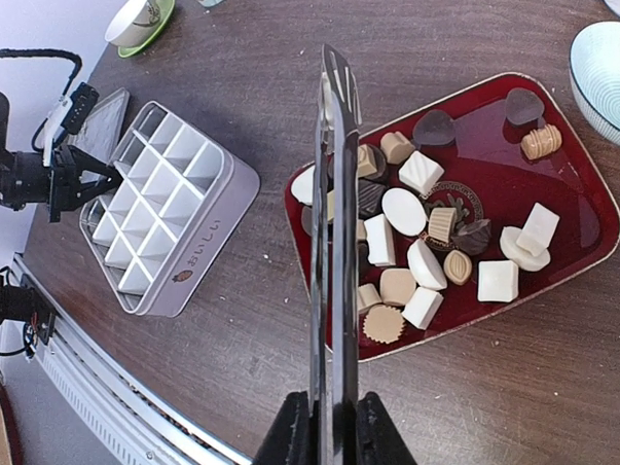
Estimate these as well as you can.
1. Suppose the planner flips the frame vertically. Which side, left or right, holds the white divided box at pixel (156, 233)?
left
2. With x increasing rightward, is the step dx from the white divided box at pixel (156, 233) to the image centre positive?
yes
